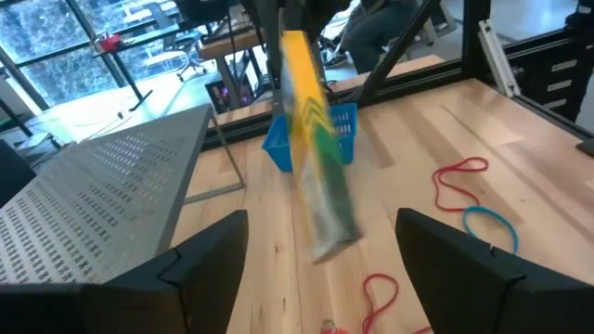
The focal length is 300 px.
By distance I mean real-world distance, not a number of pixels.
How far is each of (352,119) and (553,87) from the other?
45.6cm

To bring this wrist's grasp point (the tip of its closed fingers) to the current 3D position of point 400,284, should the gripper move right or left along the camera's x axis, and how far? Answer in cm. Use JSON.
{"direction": "right", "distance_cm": 9.3}

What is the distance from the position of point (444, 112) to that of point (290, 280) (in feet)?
1.325

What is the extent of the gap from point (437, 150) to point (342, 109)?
0.581ft

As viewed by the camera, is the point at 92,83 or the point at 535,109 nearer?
the point at 535,109

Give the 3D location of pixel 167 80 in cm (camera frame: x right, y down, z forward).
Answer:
(-184.0, -125.6, 419.2)

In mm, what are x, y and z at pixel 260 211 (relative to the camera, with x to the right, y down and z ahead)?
(-58, 62, 454)

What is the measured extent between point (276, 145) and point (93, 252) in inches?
13.51

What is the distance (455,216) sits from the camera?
351mm

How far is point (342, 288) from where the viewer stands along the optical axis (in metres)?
0.317

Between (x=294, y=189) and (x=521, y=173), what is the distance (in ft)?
1.001

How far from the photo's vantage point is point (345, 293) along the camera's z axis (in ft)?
1.019

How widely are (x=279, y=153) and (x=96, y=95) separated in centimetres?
471.6

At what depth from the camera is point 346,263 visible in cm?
34.0

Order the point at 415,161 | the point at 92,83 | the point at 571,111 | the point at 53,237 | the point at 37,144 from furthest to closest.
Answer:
the point at 92,83
the point at 37,144
the point at 571,111
the point at 415,161
the point at 53,237

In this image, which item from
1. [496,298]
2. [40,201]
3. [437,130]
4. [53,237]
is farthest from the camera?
[437,130]

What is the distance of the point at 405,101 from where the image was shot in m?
0.607

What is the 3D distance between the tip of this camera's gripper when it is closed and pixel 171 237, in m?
0.166

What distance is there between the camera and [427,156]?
0.452 metres

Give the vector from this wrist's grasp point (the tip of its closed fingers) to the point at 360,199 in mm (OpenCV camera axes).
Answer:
(75, 23, 307)

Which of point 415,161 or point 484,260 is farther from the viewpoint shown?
point 415,161

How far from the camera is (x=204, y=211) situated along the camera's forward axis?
0.492m

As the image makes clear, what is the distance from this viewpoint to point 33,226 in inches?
11.16

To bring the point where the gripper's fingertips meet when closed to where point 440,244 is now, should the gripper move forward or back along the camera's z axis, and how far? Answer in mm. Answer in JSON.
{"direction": "back", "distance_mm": 29}

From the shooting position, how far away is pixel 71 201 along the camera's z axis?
30.5cm

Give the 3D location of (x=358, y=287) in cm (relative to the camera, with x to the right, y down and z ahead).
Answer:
(6.2, 12.2, 31.2)
